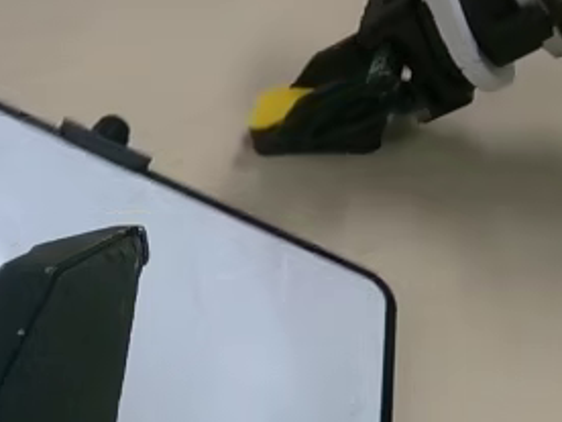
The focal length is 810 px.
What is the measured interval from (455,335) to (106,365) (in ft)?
0.761

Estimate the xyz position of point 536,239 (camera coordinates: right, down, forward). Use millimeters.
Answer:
(108, 12, 334)

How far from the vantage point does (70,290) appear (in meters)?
0.077

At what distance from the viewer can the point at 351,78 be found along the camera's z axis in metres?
0.387

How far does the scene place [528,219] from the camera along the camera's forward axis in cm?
34.4

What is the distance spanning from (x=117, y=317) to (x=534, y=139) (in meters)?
0.324

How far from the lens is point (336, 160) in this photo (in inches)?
15.73

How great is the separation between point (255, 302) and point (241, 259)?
18mm

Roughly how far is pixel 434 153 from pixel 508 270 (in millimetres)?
85

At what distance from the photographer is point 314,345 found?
287mm

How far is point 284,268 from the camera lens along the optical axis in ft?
0.997

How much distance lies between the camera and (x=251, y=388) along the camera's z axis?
26.2 centimetres

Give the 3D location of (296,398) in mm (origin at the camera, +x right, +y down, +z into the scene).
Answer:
(5, 62, 268)

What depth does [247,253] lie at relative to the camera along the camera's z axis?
299 millimetres

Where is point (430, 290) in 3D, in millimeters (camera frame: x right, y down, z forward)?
(61, 32, 325)

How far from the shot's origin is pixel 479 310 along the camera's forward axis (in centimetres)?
31.1
